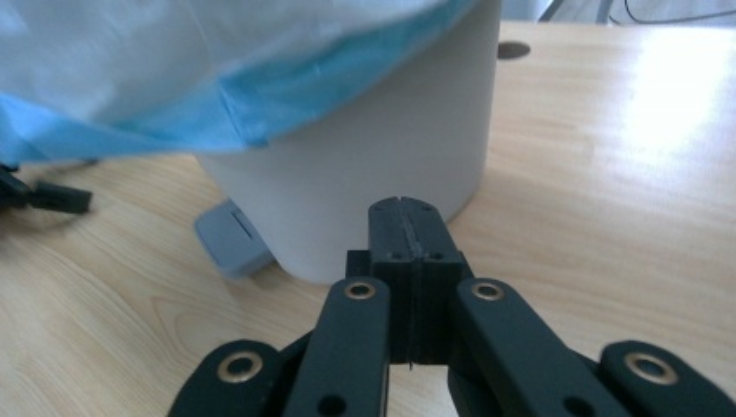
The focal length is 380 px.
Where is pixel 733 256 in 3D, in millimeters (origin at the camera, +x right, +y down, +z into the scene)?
(205, 26, 210)

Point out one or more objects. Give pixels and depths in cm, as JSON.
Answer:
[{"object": "grey pedal", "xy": [235, 238], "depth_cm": 24.3}]

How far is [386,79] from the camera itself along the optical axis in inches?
6.22

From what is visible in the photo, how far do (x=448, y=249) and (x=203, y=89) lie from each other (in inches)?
3.68

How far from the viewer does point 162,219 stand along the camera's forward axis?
0.32 m

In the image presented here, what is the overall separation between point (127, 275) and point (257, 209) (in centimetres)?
15.8

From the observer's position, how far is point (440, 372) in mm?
193

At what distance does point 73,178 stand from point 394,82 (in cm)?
39.4

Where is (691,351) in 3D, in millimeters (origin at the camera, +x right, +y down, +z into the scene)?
(157, 68, 180)

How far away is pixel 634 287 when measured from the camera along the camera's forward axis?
20.7 cm

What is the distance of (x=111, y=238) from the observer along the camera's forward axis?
1.027 feet

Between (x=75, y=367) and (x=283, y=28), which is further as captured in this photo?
(x=75, y=367)

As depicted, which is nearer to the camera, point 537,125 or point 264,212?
point 264,212

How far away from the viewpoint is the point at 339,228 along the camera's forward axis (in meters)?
0.20

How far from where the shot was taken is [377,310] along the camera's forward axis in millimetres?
68

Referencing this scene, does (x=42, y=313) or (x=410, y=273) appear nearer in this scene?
(x=410, y=273)

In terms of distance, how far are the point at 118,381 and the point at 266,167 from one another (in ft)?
0.55

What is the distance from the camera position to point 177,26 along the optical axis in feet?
0.36
